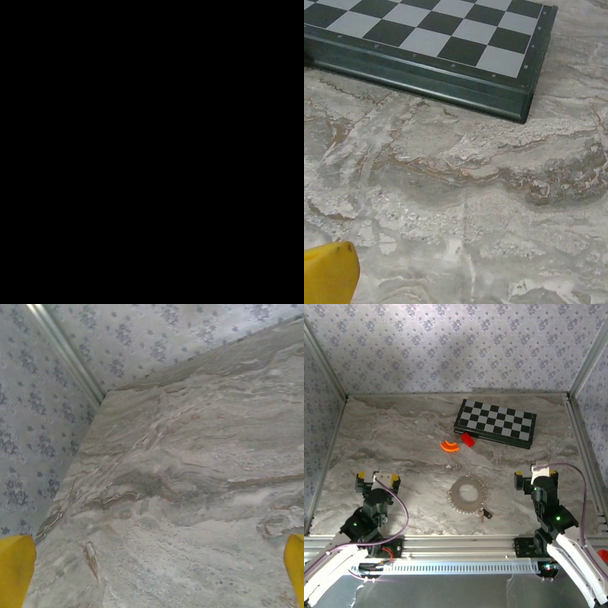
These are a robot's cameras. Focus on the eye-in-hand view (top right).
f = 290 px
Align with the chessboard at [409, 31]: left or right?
Left, that's it.
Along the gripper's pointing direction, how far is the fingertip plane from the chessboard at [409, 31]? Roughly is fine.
10 in ahead.
